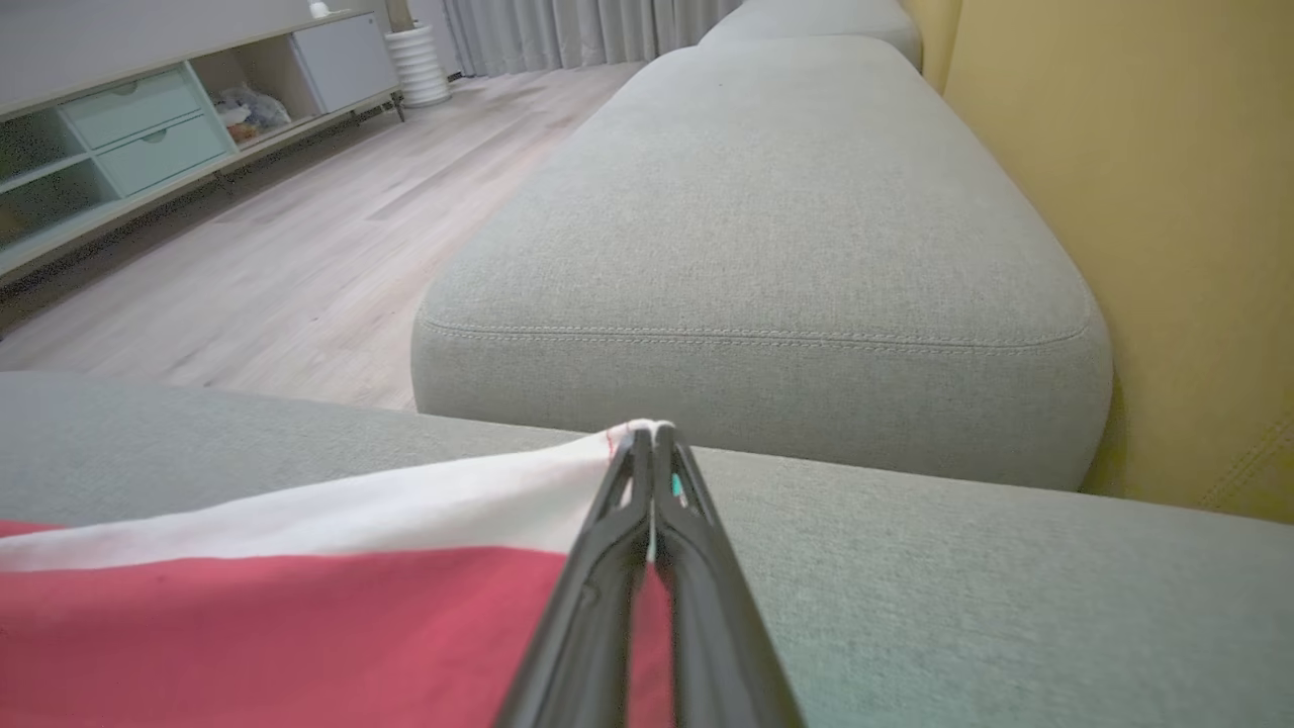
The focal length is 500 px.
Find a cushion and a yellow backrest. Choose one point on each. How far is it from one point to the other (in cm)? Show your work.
Cushion: pixel (770, 271), depth ≈ 36.8 cm
Yellow backrest: pixel (1120, 94), depth ≈ 38.2 cm
Difference in the image plane ≈ 33.1 cm
Depth difference = 38.2 - 36.8 = 1.4 cm
Distance = √(difference in the image plane² + depth difference²) = √(33.1² + 1.4²) = 33.1 cm
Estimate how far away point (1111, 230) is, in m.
0.376
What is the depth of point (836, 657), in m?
0.154
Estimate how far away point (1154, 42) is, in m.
0.341
